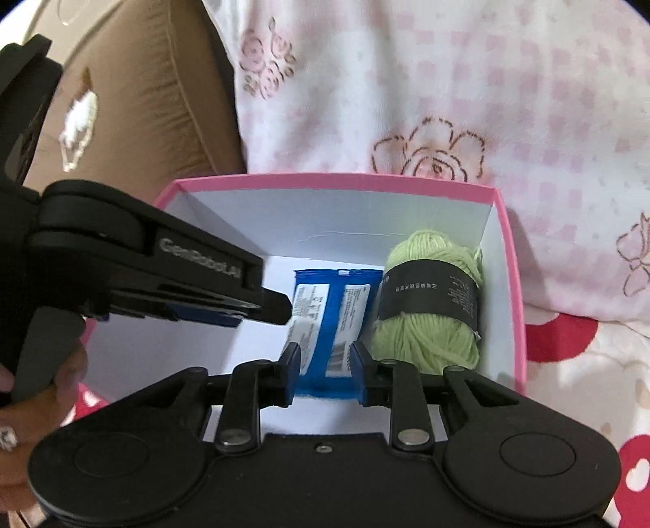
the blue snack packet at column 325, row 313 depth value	9.8 in
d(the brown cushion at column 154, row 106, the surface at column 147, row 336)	9.1 in
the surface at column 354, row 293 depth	10.1 in
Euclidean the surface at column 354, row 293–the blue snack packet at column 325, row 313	1.2 in
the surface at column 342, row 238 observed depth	10.6 in
